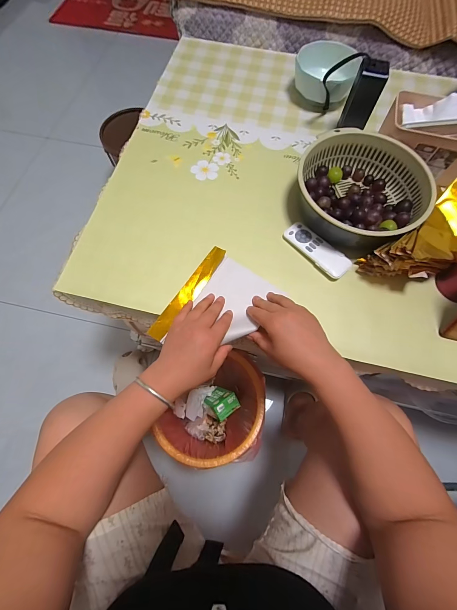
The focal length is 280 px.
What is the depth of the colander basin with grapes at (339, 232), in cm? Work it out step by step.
Edge pixels: (299, 191), (437, 191)
Actual size ≈ 24.9 cm
Apparent size = 437 - 299 = 138 px
Depth = focal length * actual size / apparent size = 280 * 24.9 / 138 = 50.5 cm
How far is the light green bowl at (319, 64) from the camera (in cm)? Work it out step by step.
Edge pixels: (294, 64), (360, 64)
Actual size ≈ 14.2 cm
Apparent size = 360 - 294 = 66 px
Depth = focal length * actual size / apparent size = 280 * 14.2 / 66 = 60.2 cm
